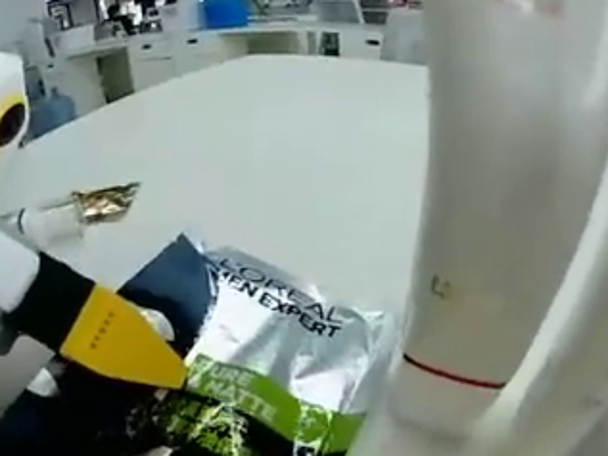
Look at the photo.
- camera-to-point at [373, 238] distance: 24 cm.
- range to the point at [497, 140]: 8 cm.
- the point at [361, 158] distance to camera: 35 cm.
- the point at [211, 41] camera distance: 238 cm.
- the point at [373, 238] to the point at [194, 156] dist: 20 cm.
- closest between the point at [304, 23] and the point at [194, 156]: The point at [194, 156].
